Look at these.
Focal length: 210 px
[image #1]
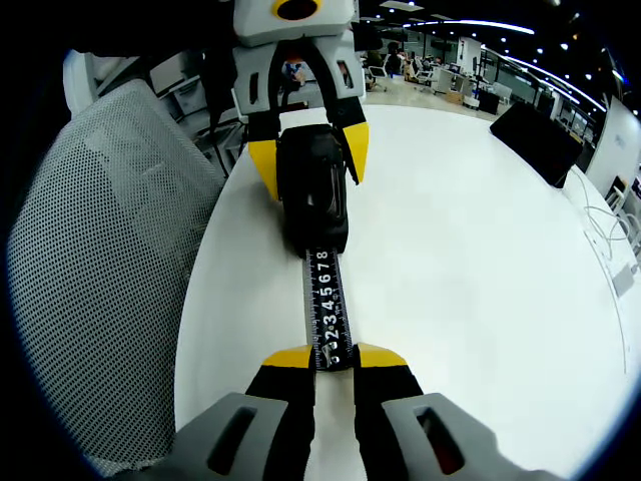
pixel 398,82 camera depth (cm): 378.0
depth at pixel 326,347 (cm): 11.6
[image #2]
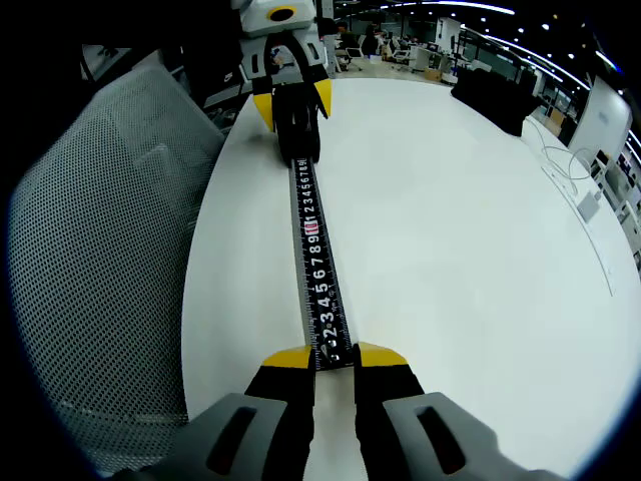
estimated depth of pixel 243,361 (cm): 12.4
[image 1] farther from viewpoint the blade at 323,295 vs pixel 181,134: pixel 181,134
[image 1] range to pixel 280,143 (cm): 13.4
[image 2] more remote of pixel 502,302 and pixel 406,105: pixel 406,105
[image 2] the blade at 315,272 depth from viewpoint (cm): 14.6
